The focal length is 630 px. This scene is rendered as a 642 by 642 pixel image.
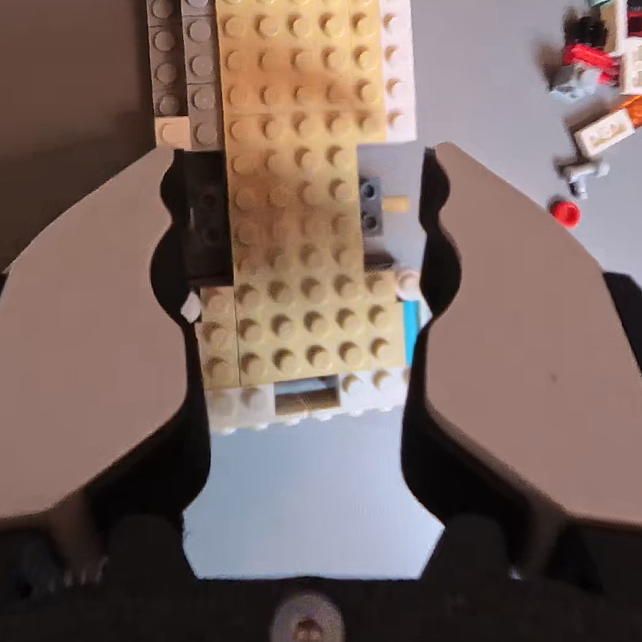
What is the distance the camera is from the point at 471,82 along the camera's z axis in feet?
0.56

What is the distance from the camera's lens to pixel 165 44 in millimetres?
140

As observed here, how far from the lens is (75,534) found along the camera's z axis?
0.07 meters

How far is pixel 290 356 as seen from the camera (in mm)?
154

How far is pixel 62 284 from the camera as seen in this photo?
9.0cm

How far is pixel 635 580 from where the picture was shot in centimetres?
6.3

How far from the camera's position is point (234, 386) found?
15.4cm
